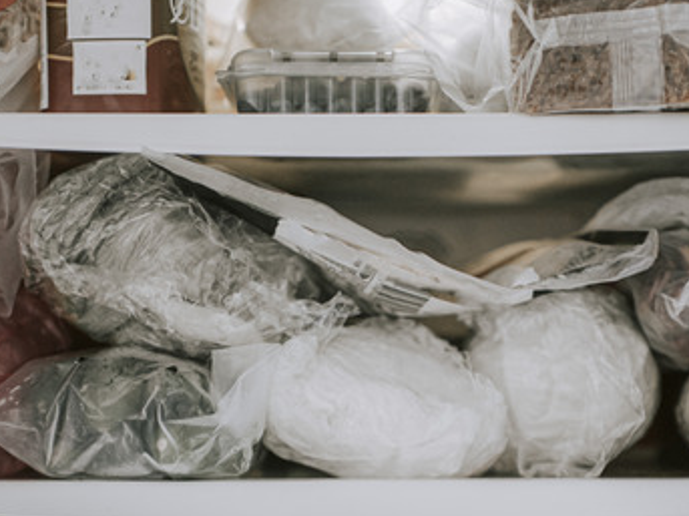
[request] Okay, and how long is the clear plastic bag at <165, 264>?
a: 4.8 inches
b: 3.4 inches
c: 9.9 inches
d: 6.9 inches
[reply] d
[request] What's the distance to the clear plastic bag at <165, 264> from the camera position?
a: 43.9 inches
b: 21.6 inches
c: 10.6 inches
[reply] b
